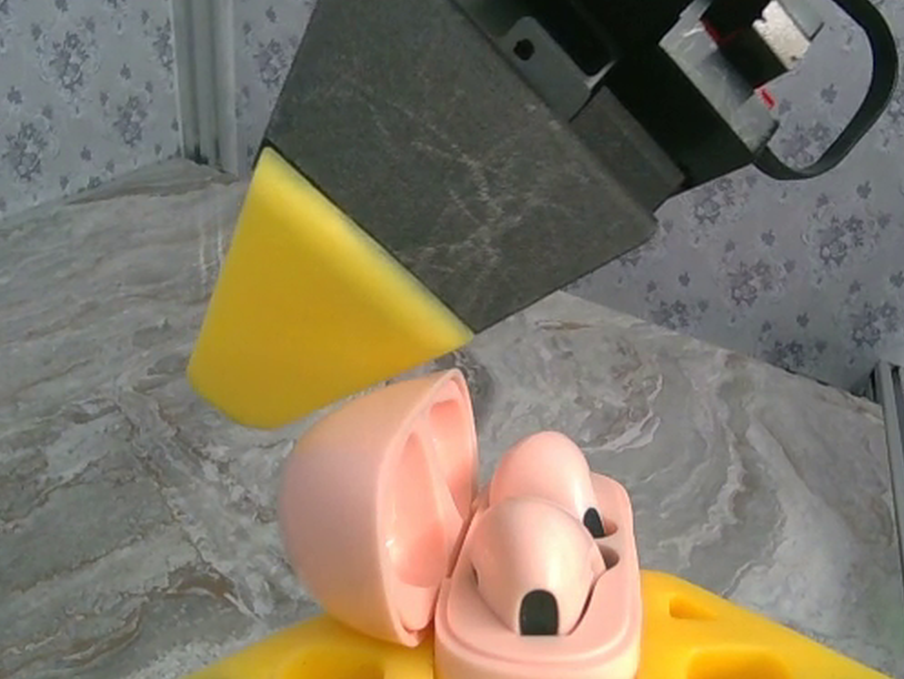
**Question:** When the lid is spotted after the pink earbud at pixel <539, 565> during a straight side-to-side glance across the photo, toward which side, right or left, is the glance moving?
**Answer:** Left

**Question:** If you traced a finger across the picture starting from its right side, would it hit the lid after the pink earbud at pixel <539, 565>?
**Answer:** Yes

